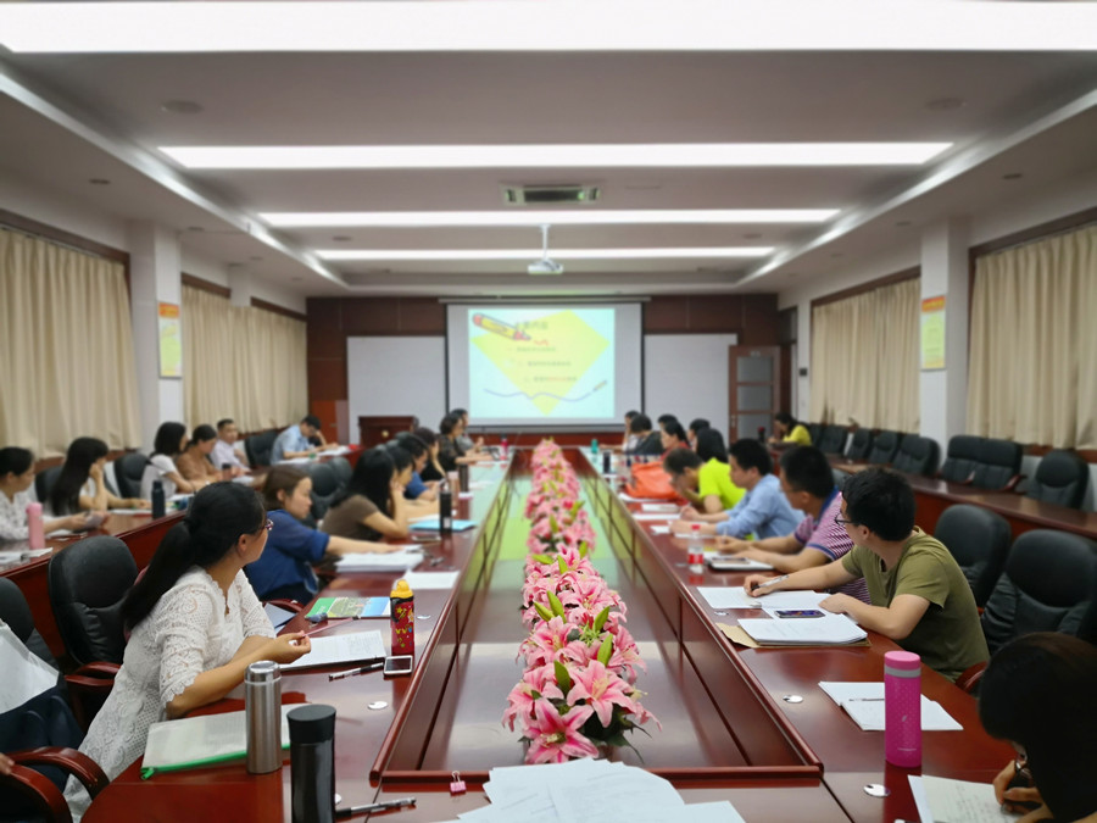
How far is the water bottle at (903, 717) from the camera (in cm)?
163.2
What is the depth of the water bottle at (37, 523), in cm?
392.0
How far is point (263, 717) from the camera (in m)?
1.627
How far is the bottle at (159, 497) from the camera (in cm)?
510.1
